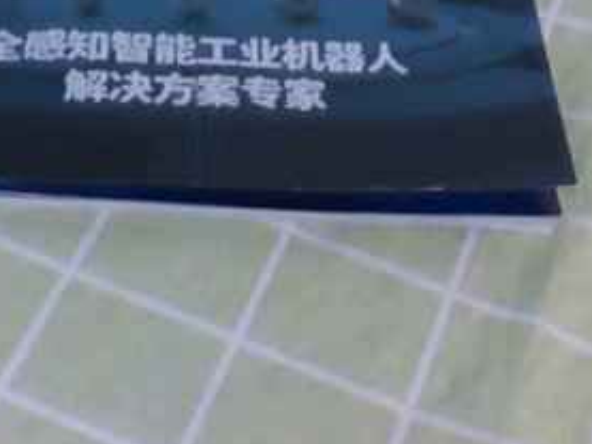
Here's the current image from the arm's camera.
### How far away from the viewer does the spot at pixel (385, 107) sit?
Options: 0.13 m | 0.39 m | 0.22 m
0.39 m

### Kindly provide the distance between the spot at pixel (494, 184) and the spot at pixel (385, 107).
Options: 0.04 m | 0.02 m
0.04 m

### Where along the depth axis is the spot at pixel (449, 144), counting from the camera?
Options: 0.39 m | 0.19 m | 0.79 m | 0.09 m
0.39 m

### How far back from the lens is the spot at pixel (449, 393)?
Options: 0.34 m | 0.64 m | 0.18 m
0.34 m

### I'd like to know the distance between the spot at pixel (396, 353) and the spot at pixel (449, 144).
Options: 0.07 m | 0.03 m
0.07 m

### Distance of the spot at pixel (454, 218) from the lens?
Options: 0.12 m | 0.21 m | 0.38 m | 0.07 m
0.38 m

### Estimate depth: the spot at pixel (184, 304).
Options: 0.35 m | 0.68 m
0.35 m

